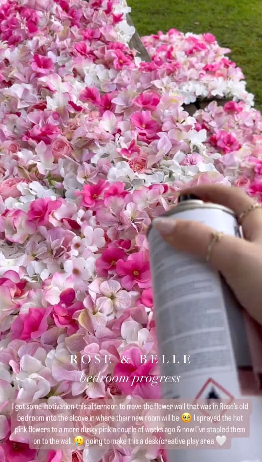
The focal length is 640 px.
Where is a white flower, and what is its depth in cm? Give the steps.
Pixel: (80, 267)
Edges: (64, 267), (94, 267)
Size in pixels = 94 − 64 = 30 px
Real size ≈ 4.4 cm
Distance = focal length × real size / size in pixels = 640 × 4.4 / 30 = 93.9 cm
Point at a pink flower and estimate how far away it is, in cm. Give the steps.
Pixel: (134, 373)
Edges: (123, 352), (149, 398)
Size in pixels = √((149 − 123)² + (398 − 352)²) = 53 px
Real size ≈ 6.4 cm
Distance = focal length × real size / size in pixels = 640 × 6.4 / 53 = 77.3 cm
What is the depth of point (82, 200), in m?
1.019
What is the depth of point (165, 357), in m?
0.656
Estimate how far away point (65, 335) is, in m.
0.847
